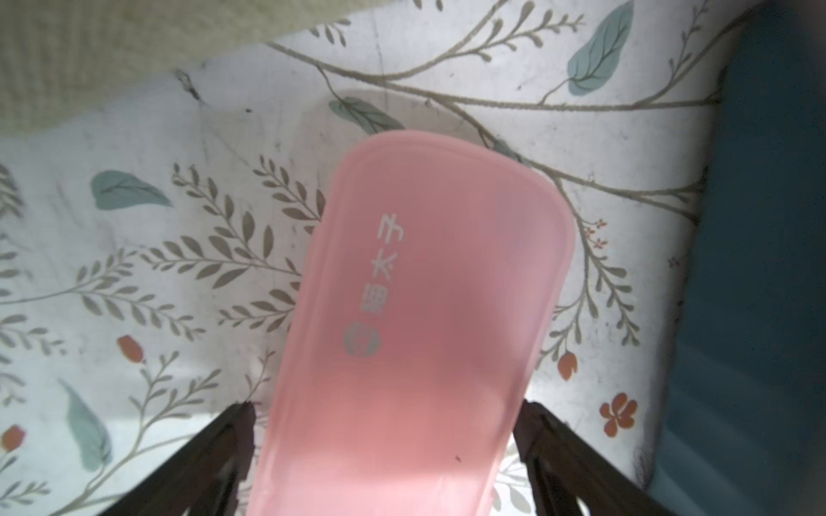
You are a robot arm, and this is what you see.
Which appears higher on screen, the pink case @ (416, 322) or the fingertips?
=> The pink case @ (416, 322).
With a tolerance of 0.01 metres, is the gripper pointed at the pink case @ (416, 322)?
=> No.
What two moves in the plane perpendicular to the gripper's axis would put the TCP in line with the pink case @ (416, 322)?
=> 0.007 metres to the right and 0.032 metres up.
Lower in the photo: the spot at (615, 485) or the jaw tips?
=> The spot at (615, 485).
